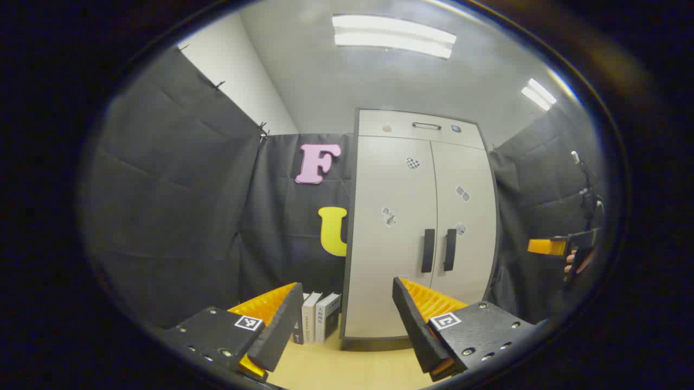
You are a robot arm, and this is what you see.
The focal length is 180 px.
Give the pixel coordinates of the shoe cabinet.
(420,227)
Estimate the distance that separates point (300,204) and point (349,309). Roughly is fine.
~739 millimeters
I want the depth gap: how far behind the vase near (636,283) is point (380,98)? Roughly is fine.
I'd need a view that shows the vase, and this one doesn't.
